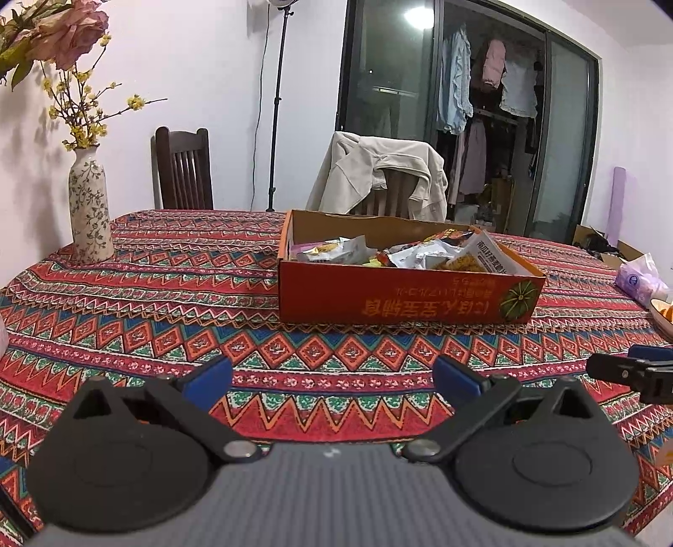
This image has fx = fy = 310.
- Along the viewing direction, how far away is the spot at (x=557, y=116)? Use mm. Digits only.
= 1865
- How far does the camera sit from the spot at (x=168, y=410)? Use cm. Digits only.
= 7
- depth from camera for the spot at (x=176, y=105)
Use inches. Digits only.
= 33
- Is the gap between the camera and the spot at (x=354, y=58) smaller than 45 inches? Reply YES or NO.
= NO
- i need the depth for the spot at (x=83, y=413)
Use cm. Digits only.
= 6
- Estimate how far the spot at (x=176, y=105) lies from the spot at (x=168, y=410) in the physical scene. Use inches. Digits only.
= 43
